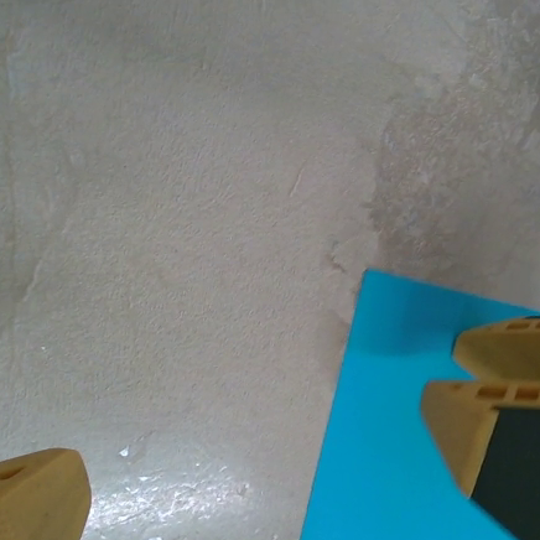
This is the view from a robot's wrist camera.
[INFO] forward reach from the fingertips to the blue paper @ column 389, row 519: 9.0 centimetres
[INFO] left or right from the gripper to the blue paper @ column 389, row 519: right
